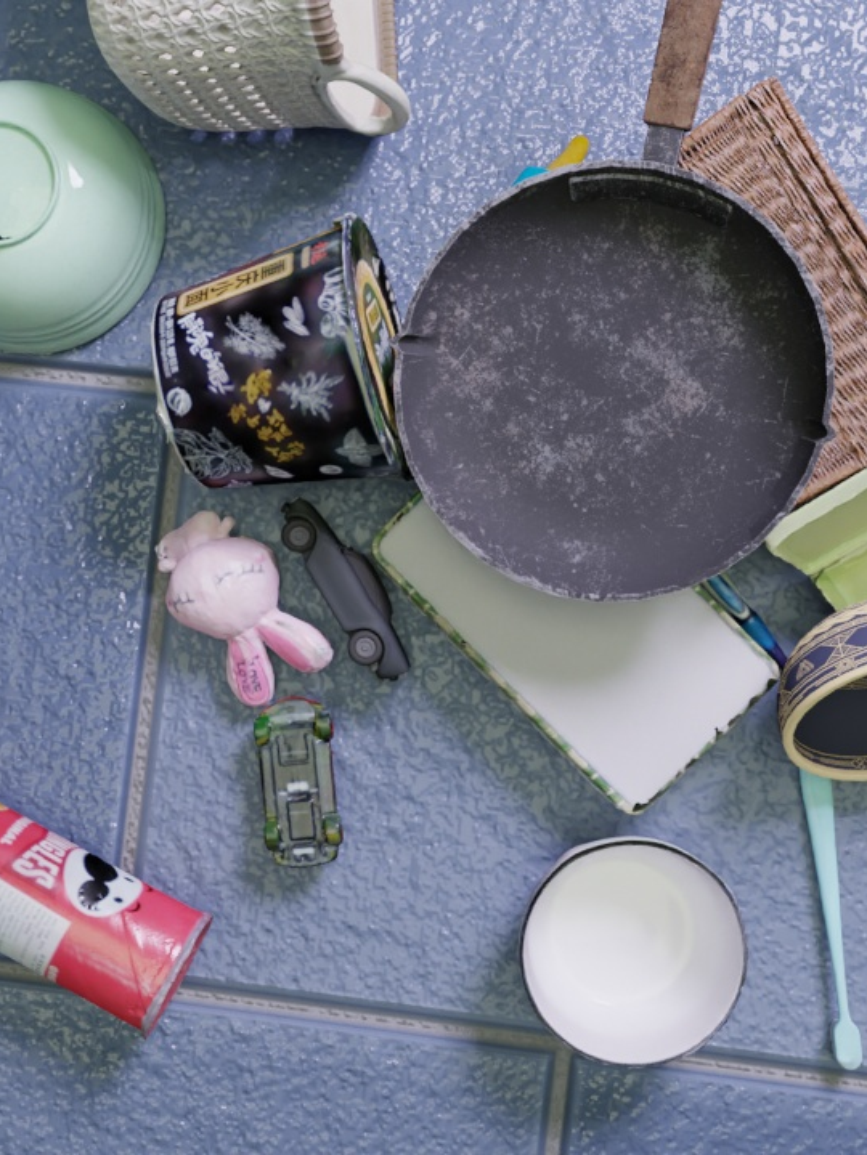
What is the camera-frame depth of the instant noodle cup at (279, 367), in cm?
75.8
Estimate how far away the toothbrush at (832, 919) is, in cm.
78.6
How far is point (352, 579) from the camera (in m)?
0.773
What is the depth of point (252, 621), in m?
0.771
